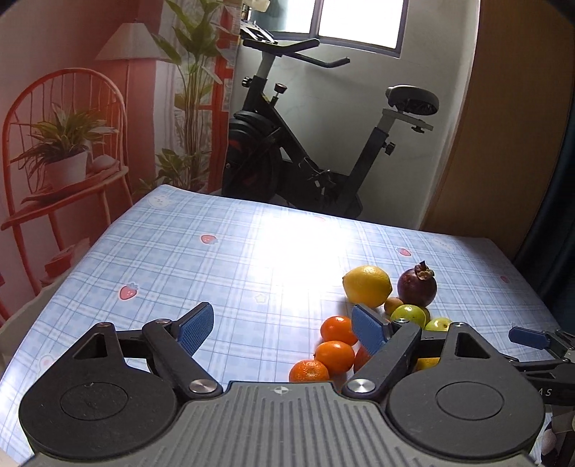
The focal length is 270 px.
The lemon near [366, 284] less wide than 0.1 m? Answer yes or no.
yes
